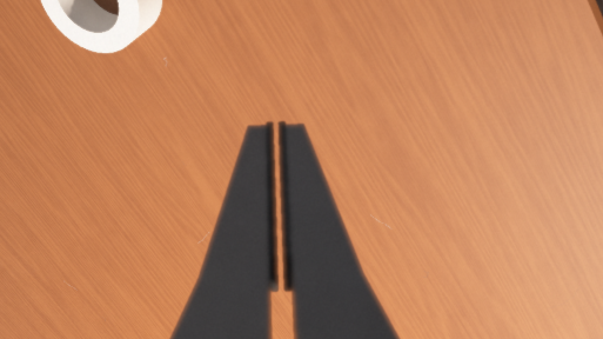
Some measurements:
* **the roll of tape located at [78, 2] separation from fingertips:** 17.7 cm
